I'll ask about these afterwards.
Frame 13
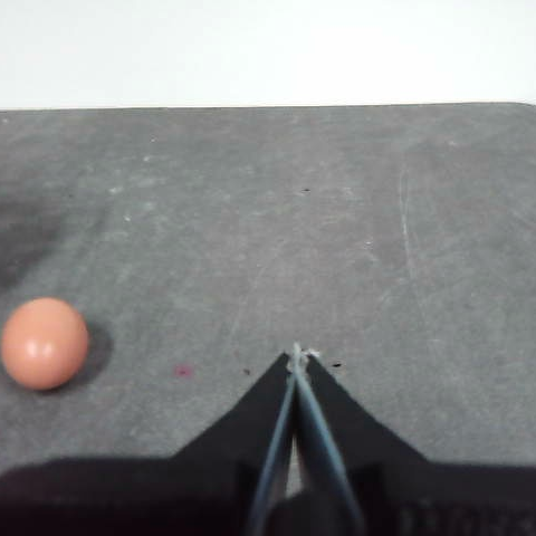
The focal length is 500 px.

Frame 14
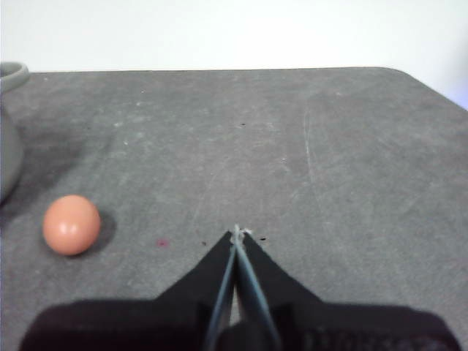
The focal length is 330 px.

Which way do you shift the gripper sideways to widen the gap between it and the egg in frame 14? right
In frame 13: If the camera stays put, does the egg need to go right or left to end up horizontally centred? right
